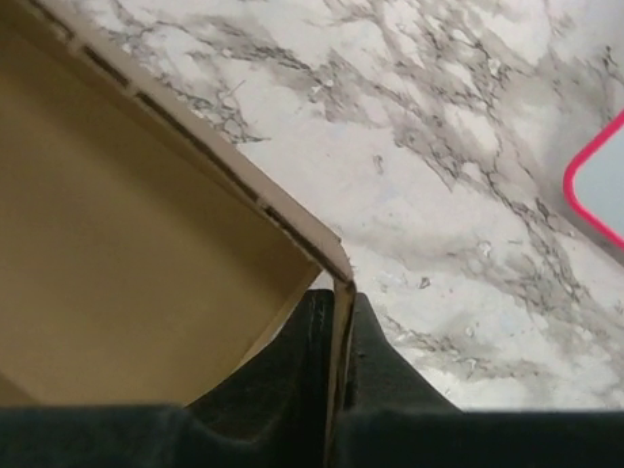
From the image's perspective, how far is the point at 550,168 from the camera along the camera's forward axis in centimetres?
37.3

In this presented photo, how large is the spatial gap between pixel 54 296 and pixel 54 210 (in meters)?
0.049

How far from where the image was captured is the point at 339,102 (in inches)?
14.62

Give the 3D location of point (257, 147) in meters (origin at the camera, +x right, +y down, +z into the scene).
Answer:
(-0.033, -0.053, 0.366)

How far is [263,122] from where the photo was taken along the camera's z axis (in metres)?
0.368

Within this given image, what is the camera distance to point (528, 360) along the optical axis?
0.360m

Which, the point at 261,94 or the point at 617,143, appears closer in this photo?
the point at 617,143

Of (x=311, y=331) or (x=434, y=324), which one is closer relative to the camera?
(x=311, y=331)

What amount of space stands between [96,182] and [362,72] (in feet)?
0.573

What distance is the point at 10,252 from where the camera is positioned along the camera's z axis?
1.140 ft

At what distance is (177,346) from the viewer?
1.138 ft

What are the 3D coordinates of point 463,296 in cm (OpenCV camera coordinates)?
(9.5, 3.9, 36.2)

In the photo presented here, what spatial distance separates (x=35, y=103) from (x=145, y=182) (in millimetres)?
79

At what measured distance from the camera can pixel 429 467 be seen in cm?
3.1

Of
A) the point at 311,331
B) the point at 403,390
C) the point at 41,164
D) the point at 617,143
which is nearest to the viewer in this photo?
the point at 403,390

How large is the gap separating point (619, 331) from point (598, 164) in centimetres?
11.3

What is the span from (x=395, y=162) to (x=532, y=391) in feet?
0.549

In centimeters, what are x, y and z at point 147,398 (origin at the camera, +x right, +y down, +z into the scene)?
(-9.3, 9.3, 34.3)

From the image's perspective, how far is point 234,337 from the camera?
34.9cm

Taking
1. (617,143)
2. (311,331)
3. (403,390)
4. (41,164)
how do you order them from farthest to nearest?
(41,164) → (617,143) → (311,331) → (403,390)

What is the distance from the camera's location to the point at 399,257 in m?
0.363

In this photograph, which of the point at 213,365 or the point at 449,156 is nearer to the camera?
the point at 213,365

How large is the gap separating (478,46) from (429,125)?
6.5 centimetres
